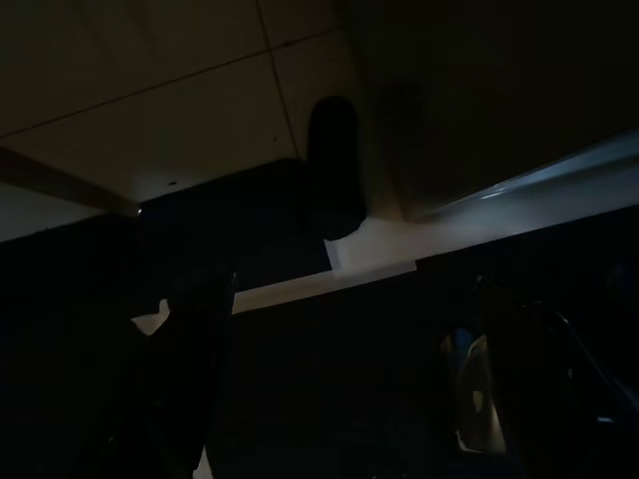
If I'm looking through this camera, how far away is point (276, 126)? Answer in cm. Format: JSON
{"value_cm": 60.4}
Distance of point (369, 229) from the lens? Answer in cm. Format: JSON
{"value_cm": 59.9}
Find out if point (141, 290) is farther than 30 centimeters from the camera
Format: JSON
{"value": true}
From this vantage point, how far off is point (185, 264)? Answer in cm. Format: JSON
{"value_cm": 61.2}
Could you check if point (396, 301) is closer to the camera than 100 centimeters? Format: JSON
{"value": true}
